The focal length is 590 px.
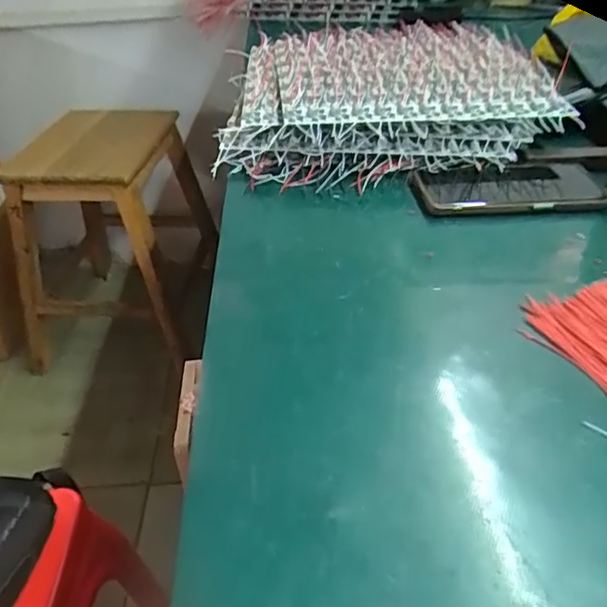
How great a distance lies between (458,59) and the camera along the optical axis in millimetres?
673

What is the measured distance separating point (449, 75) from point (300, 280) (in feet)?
1.183

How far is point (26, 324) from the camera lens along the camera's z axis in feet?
4.388

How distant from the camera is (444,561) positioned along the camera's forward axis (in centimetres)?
26.5

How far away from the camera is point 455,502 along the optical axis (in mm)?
289

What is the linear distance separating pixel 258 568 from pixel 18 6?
1.485 metres

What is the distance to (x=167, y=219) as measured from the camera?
5.132ft

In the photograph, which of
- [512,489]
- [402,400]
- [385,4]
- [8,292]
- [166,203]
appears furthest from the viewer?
[166,203]

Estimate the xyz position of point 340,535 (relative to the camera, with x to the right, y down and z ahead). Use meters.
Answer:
(0.017, 0.109, 0.274)

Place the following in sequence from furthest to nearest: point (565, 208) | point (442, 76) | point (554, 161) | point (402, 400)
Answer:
point (442, 76)
point (554, 161)
point (565, 208)
point (402, 400)

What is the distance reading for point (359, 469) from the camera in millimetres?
304

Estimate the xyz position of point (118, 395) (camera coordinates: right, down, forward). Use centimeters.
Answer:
(-40.5, 20.2, 128.1)

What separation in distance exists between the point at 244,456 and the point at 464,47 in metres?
0.591

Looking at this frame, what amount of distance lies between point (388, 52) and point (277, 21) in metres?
0.511

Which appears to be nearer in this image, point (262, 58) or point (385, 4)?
point (262, 58)

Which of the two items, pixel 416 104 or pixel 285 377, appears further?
pixel 416 104

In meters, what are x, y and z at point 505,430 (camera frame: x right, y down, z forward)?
(0.110, 0.069, 0.320)

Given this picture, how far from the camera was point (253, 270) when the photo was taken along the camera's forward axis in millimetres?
449

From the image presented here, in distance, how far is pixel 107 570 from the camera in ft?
2.359

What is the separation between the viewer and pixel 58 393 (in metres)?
1.298

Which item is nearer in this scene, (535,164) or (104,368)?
(535,164)

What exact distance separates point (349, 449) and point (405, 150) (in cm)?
36.0

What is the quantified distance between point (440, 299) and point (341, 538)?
201 millimetres
